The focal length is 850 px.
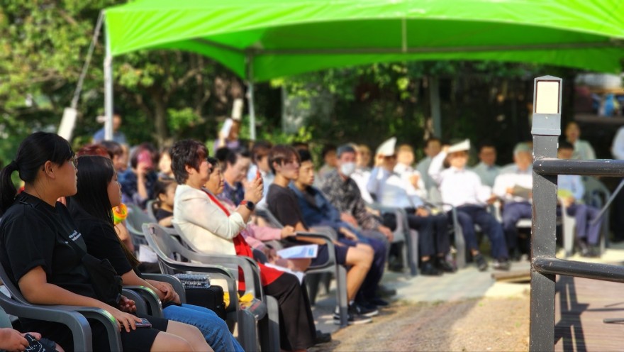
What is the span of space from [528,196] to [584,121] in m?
13.1

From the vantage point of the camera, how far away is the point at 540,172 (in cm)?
350

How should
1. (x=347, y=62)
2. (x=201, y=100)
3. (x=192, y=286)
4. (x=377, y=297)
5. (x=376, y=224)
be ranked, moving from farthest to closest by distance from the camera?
(x=201, y=100) → (x=347, y=62) → (x=376, y=224) → (x=377, y=297) → (x=192, y=286)

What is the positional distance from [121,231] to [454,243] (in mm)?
6258

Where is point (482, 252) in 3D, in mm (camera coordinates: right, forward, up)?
(2272, 11320, -1016)

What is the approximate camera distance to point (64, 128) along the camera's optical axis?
27.0 ft

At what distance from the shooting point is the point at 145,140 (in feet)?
52.9

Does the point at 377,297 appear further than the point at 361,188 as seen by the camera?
No

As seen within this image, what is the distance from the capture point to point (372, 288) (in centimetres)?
725

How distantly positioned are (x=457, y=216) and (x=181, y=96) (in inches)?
321

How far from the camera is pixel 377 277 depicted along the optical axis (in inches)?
285

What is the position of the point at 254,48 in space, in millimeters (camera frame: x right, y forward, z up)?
(-805, 11828, 1772)

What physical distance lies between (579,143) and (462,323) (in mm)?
6195

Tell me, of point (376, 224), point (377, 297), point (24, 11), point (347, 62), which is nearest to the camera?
point (377, 297)

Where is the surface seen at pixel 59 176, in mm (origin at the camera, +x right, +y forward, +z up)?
(-1010, 3404, -1)

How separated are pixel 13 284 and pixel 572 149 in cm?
864

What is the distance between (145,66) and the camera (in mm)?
14156

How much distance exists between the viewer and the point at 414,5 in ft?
25.7

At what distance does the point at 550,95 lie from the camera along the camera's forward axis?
3.58 m

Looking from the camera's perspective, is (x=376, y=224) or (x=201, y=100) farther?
(x=201, y=100)

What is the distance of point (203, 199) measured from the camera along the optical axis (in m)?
5.23

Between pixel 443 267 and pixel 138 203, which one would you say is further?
pixel 443 267

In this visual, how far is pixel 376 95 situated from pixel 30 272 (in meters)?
14.3
